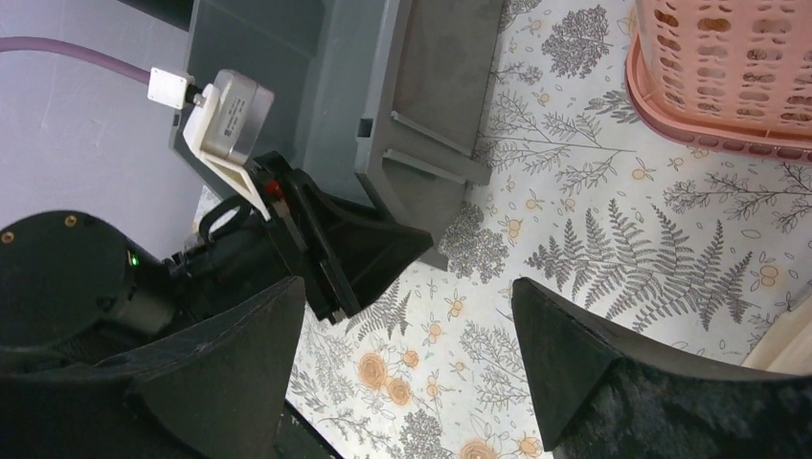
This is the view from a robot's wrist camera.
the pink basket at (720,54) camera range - 215 millimetres
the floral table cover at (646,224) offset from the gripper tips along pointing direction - 128 millimetres
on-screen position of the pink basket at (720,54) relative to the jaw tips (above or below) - above
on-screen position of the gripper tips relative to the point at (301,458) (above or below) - above
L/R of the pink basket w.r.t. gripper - right
